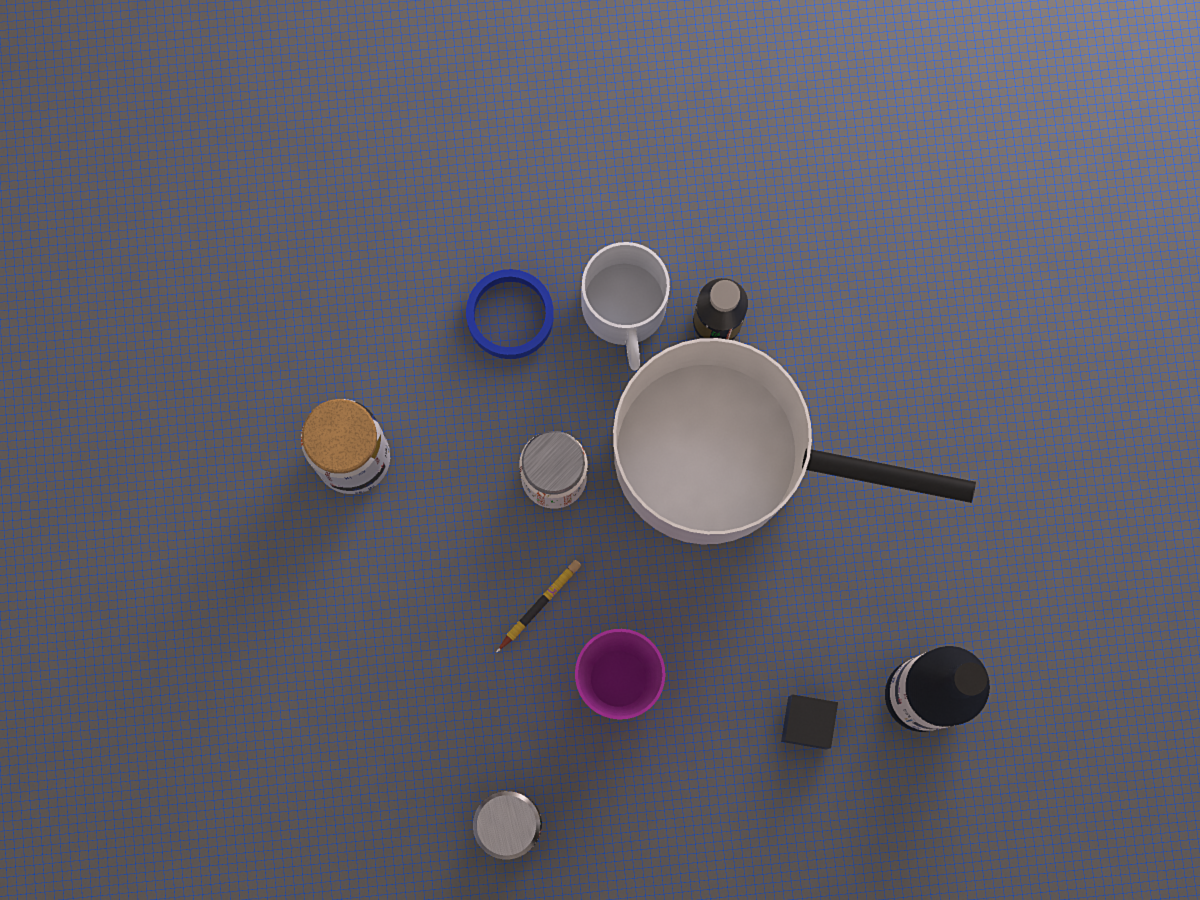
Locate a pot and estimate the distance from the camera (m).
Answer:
[729, 444], 2.419 m

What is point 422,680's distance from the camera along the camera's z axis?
7.811 ft

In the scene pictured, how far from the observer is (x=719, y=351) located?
2.37 metres

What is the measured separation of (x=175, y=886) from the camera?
234.6 cm

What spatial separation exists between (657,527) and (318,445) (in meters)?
0.37

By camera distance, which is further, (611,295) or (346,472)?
(611,295)

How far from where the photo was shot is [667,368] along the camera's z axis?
240.5 centimetres

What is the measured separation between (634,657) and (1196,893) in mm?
625

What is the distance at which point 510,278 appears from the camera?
7.978ft

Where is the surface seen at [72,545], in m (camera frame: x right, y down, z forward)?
(-0.551, 0.100, 2.398)

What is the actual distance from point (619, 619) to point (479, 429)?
24.9 centimetres

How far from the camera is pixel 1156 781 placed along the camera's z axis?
237.4 cm

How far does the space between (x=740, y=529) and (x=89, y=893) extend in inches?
29.96

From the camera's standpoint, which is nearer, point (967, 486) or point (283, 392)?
point (967, 486)

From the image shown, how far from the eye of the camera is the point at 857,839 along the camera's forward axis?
2.36 m

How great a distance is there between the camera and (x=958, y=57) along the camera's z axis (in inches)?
98.09

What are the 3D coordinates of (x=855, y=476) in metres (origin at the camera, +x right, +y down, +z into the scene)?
(0.256, 0.027, 2.298)

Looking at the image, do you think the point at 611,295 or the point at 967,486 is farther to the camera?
the point at 611,295

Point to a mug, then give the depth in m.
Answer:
(625,295), 2.442 m
